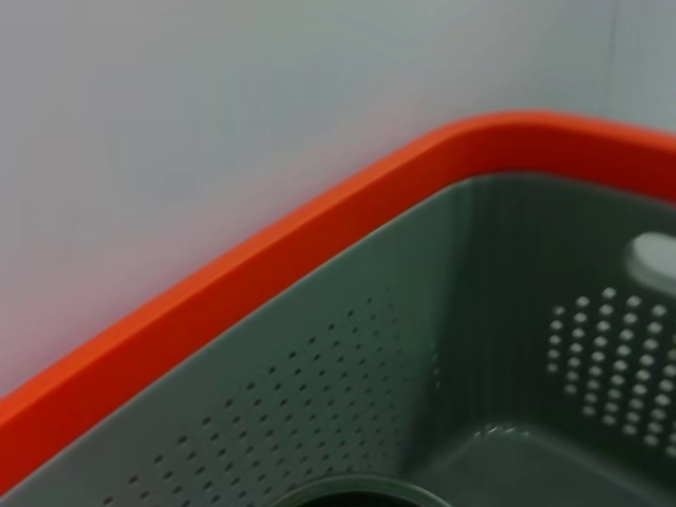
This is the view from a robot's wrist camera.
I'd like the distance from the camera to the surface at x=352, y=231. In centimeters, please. 24 cm, roughly.
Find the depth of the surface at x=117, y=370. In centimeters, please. Somewhere near 19 cm.
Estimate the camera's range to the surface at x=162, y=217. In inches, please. It's roughly 8 in from the lens.
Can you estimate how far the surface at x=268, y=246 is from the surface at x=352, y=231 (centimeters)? Around 4 cm, point to point.
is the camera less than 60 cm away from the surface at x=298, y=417 Yes
